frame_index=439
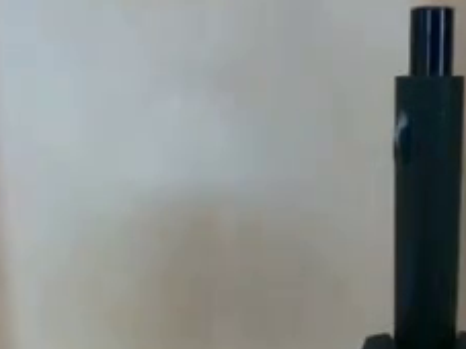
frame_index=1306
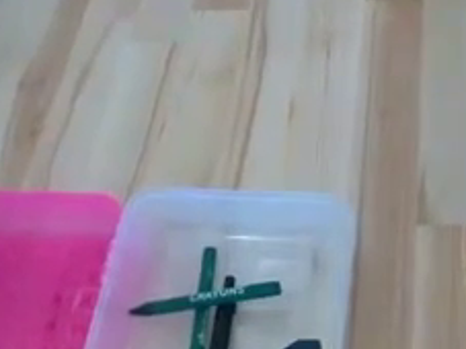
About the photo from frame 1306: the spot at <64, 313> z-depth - 40.9 cm.
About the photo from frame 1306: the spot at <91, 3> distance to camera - 57.3 cm.
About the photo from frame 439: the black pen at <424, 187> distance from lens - 8.8 cm.
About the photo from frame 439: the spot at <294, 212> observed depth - 13.6 cm.
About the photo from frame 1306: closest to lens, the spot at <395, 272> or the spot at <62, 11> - The spot at <395, 272>.
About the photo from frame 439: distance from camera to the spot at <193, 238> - 14.2 cm.
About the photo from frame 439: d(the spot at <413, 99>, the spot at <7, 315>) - 10.4 cm.
